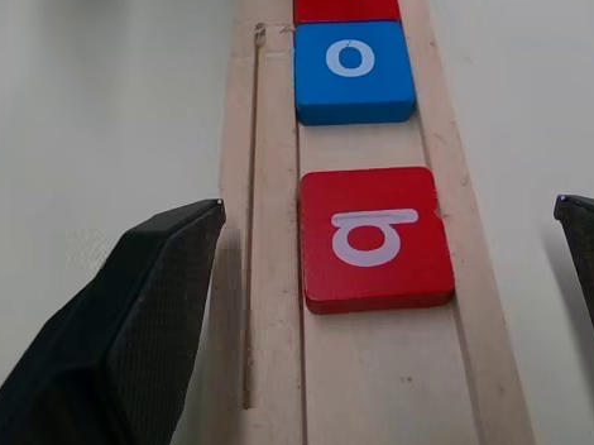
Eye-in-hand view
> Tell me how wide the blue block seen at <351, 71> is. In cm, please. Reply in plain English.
The blue block seen at <351, 71> measures 3.2 cm across.
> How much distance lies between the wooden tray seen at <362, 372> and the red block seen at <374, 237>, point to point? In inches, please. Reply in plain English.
The segment joining the wooden tray seen at <362, 372> and the red block seen at <374, 237> has a length of 1.1 in.
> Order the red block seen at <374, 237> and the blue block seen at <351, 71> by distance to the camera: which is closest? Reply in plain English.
Comparing the red block seen at <374, 237> and the blue block seen at <351, 71>, the smaller distance from the camera belongs to the red block.
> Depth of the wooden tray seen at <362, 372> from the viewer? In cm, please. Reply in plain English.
The estimated depth of the wooden tray seen at <362, 372> from the camera is 10.2 cm.
